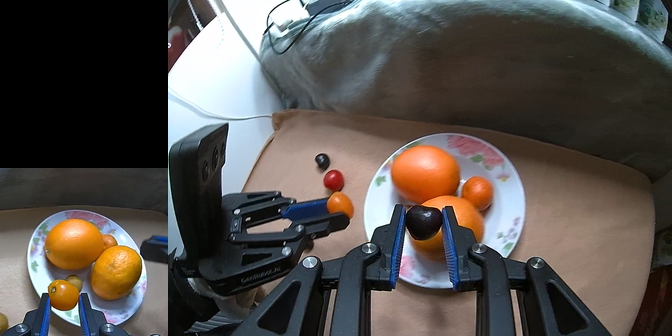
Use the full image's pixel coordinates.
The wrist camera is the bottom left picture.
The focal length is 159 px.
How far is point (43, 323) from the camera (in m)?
0.087
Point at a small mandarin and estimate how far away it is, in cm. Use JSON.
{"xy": [109, 241], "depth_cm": 22.7}
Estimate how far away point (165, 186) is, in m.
0.282
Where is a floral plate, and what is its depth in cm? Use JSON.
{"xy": [36, 250], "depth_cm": 20.0}
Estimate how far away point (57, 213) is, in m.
0.233
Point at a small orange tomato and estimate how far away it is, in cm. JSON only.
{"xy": [63, 298], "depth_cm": 11.3}
